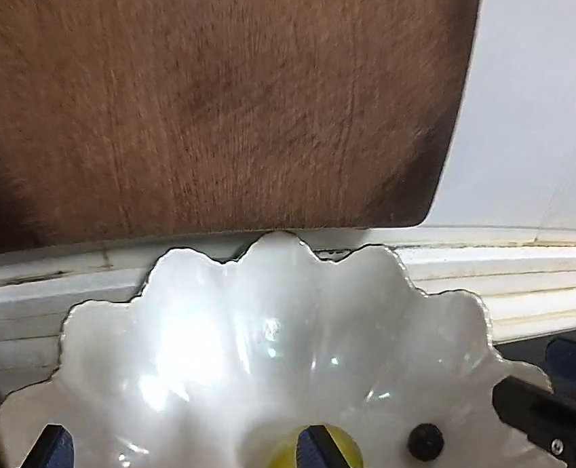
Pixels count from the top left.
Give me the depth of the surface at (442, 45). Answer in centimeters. The surface at (442, 45) sits about 16.4 centimeters away.
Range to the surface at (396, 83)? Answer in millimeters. I'd say 174 millimeters.
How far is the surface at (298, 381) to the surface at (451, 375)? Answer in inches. Around 3.8 inches.
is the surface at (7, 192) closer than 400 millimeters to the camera Yes
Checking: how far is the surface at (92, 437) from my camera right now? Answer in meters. 0.172 meters or so.
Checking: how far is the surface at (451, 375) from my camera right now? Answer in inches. Around 9.0 inches.
